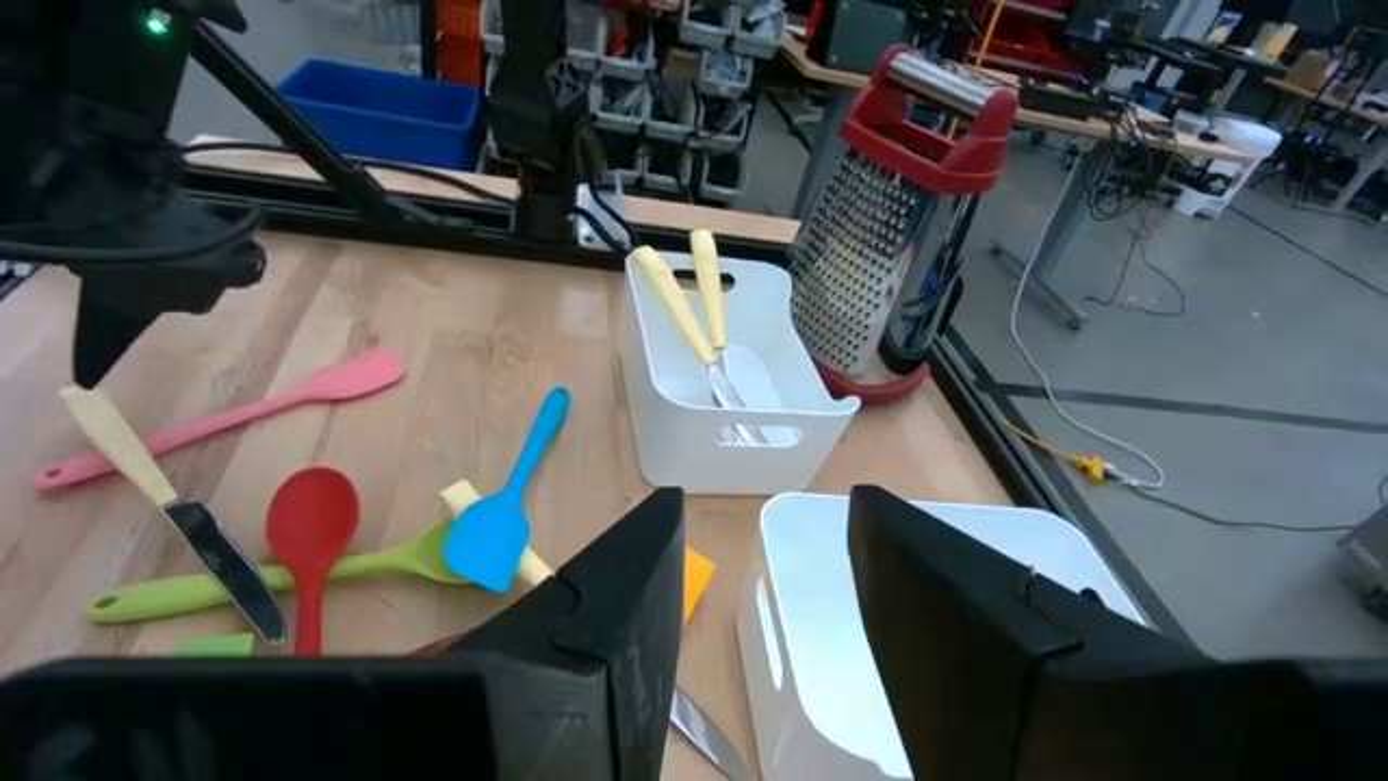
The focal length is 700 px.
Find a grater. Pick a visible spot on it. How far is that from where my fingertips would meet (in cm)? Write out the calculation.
Where the fingertips would meet: at (764, 514), depth ≈ 10.9 cm
Grater: at (879, 226), depth ≈ 53.5 cm
Ahead = object depth − fingertip depth = 53.5 − 10.9 = 42.6 cm
Right of the fingertips ≈ 12.9 cm
Down from the fingertips ≈ -14.7 cm
Total distance = √(ahead² + right² + down²) = √(42.6² + 12.9² + (-14.7)²) = 46.9 cm
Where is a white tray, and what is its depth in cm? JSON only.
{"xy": [807, 723], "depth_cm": 27.9}
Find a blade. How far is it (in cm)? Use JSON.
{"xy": [228, 565], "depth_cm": 34.4}
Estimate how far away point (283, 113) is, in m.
0.562
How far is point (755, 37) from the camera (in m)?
2.088
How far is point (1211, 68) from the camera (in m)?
4.441
